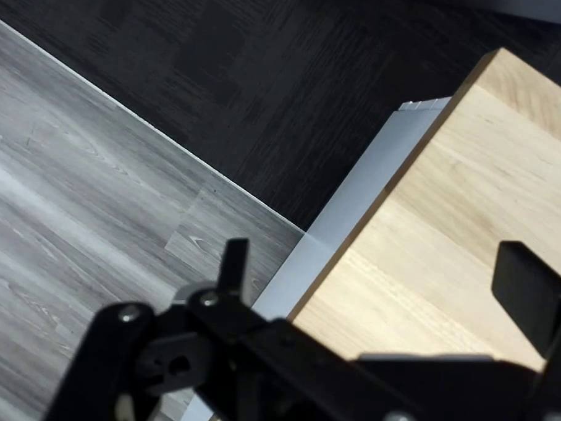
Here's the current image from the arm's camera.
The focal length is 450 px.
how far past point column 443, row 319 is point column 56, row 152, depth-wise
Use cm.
95cm

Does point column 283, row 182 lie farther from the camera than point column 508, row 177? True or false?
True

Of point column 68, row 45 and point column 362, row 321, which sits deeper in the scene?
Point column 68, row 45

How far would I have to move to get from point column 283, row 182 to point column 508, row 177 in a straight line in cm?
91cm

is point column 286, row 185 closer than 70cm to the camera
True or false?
False

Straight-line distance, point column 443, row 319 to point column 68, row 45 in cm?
121cm

